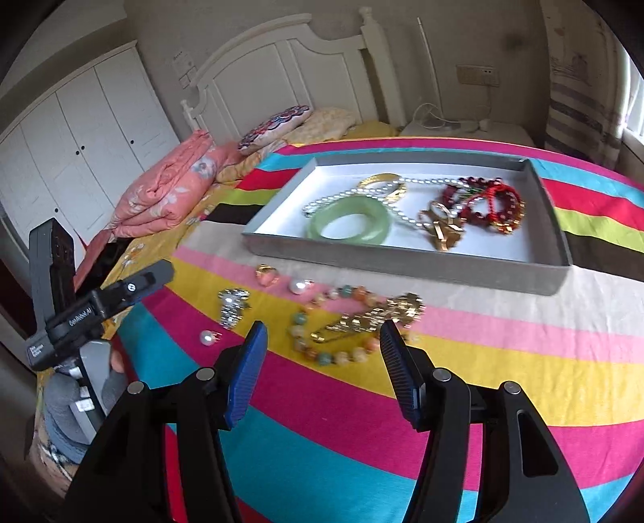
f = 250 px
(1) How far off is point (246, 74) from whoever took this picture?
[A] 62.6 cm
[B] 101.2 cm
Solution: B
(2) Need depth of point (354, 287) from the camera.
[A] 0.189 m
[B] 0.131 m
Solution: A
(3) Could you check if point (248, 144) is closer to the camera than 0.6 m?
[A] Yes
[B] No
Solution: B
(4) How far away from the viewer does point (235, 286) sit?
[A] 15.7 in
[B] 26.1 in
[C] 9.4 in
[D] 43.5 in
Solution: C
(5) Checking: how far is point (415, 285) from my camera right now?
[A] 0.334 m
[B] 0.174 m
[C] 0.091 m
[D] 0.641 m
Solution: B
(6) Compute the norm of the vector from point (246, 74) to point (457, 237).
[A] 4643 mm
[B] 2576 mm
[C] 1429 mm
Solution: C
